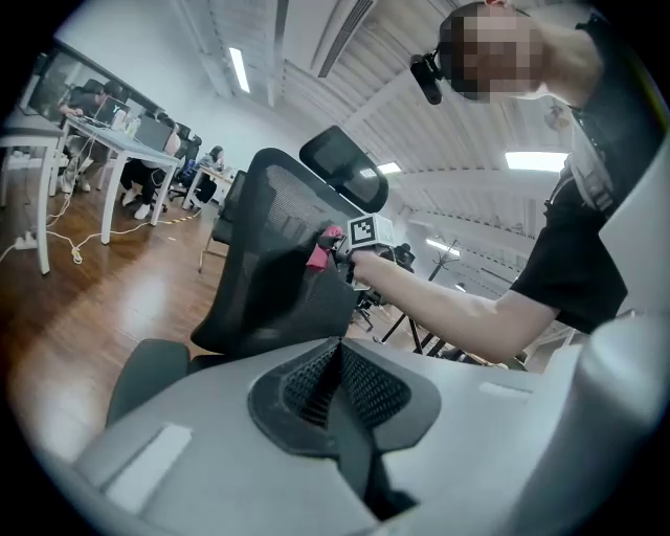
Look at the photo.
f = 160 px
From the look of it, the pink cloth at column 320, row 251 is 0.41 meters from the camera.
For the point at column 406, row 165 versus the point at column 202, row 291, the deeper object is the point at column 406, row 165.
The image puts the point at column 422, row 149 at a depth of 2.07 meters.
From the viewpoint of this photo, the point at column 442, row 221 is 3.46 meters away.
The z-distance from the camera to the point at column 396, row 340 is 2.34 meters.
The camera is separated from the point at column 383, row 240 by 0.31 meters.
